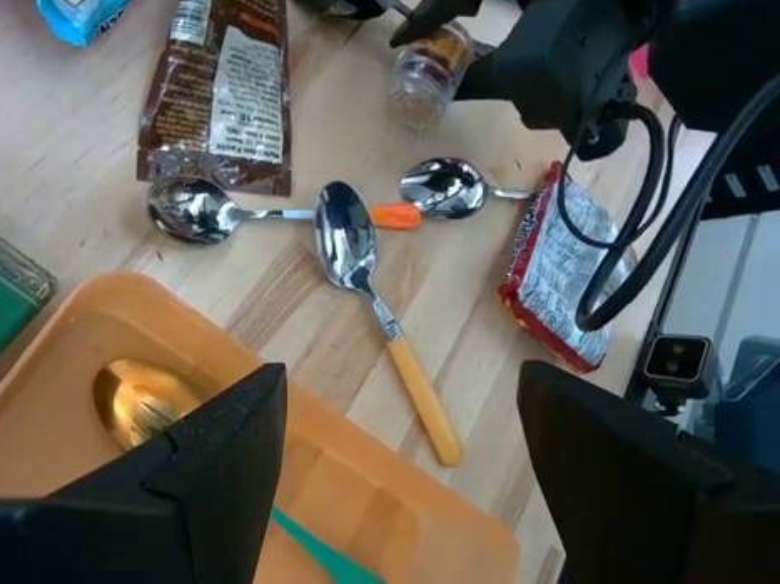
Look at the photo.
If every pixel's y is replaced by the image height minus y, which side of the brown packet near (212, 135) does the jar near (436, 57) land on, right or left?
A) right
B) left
A

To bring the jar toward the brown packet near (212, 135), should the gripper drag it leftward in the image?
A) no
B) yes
B

